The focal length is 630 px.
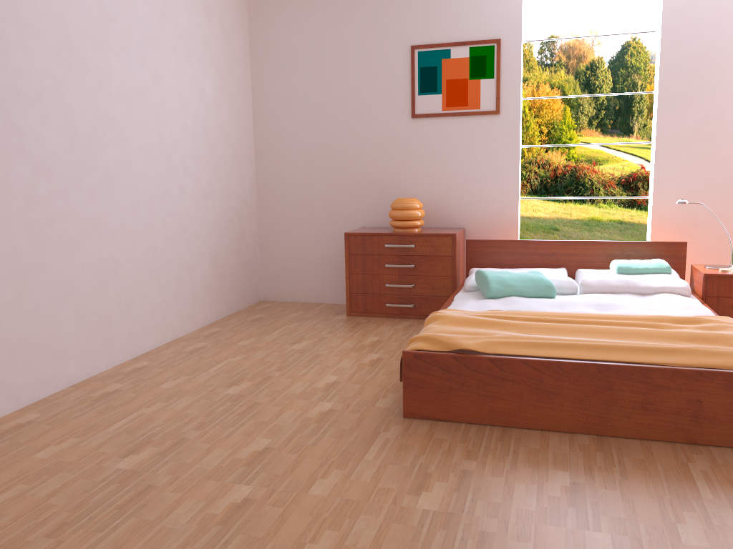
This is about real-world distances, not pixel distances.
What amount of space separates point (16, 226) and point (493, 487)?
7.71 ft

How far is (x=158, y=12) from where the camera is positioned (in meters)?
3.86

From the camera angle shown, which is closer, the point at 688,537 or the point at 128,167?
the point at 688,537

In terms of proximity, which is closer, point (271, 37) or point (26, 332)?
point (26, 332)

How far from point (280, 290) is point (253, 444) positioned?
9.29 ft

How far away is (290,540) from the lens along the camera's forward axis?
1835 millimetres

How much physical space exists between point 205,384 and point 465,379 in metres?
1.37

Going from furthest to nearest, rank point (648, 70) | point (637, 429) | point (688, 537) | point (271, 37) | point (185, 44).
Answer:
point (648, 70), point (271, 37), point (185, 44), point (637, 429), point (688, 537)

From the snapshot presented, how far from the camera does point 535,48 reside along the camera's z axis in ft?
20.7

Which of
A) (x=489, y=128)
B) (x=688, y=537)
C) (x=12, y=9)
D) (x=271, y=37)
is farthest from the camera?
(x=271, y=37)

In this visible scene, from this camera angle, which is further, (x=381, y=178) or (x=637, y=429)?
(x=381, y=178)

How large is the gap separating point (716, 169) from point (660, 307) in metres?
1.39

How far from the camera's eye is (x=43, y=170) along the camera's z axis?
3030 mm

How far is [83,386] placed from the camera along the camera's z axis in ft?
10.6

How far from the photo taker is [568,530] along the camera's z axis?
1.86 m

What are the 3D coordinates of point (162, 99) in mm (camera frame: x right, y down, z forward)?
(-1262, -1085, 3919)

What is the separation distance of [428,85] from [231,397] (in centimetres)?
279

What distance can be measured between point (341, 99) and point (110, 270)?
2252mm

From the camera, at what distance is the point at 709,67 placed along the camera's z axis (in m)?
4.13

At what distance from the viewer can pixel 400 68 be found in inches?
185

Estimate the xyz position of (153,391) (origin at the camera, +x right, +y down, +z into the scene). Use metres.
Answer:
(-1.05, 0.58, 3.13)

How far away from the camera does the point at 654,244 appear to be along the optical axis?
13.7 feet

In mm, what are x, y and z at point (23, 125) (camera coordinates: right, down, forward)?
(-1573, -684, 2909)
